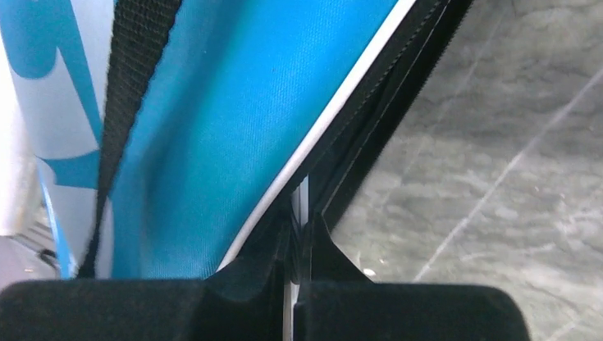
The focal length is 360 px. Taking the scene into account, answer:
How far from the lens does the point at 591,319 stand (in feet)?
0.570

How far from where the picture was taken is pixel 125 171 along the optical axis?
0.416 ft

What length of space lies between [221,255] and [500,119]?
0.434 ft

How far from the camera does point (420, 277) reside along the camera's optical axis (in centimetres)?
21.8

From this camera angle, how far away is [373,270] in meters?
0.235

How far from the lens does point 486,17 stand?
0.141 metres

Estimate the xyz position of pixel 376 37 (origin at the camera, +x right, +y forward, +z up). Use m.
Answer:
(0.017, 0.079, 0.030)

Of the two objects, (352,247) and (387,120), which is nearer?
(387,120)

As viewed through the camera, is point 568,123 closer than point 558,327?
Yes

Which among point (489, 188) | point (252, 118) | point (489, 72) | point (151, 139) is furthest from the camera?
point (489, 188)

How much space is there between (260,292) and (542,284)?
178 mm

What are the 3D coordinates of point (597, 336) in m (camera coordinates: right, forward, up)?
(0.154, 0.176, -0.086)

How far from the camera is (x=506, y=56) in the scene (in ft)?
0.471

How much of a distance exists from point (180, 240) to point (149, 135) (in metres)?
0.038

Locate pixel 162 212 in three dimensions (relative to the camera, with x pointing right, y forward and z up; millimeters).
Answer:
(-46, 119, -14)

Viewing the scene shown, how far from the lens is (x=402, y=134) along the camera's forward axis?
18.2cm

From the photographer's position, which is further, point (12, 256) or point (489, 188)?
point (12, 256)

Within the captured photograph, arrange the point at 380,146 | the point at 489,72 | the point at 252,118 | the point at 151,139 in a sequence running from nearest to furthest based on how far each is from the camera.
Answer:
the point at 252,118, the point at 151,139, the point at 489,72, the point at 380,146

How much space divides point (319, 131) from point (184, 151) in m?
0.048

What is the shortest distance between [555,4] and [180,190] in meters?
0.150

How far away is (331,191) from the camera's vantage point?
0.729 feet

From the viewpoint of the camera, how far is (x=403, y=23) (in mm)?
76
